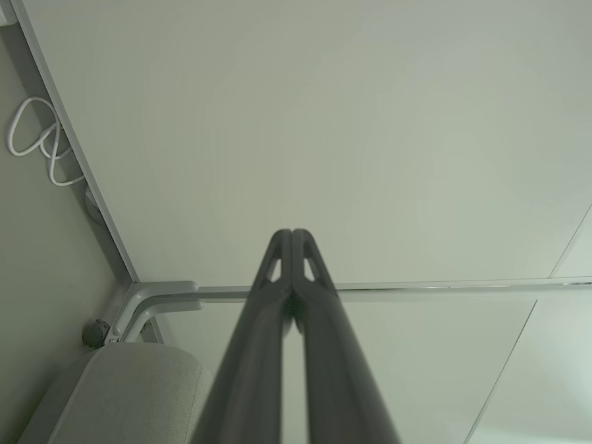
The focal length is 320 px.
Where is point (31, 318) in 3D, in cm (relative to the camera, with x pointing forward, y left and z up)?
(64.7, 53.7, -19.7)

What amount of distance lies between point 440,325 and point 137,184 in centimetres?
93.9

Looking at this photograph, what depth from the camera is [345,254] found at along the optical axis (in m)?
0.864

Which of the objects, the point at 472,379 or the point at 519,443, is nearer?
the point at 472,379

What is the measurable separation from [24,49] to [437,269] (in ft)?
3.613

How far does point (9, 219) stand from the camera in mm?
600

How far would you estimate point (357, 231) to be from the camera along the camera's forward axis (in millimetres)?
818

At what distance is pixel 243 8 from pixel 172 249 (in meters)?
0.594

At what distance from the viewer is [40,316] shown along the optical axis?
2.195 ft

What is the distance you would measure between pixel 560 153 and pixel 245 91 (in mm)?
695

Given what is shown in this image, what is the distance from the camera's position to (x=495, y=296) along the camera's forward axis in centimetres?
90.2

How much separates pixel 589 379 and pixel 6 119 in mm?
1899

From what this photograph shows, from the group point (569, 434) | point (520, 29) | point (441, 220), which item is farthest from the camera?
point (569, 434)

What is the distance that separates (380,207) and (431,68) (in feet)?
1.040

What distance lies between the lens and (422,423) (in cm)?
136.1

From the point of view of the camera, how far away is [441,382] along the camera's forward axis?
1.165 meters

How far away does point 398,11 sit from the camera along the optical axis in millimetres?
543

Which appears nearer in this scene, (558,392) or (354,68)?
(354,68)

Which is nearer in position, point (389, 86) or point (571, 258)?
point (389, 86)

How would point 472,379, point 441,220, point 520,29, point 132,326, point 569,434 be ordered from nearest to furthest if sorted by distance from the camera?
point 520,29 → point 441,220 → point 132,326 → point 472,379 → point 569,434

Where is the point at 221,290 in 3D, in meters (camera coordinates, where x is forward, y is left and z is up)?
(0.949, 0.216, -0.199)

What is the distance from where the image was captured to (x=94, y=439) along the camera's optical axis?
0.522 m

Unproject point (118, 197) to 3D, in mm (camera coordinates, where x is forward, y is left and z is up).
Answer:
(766, 422, 58)
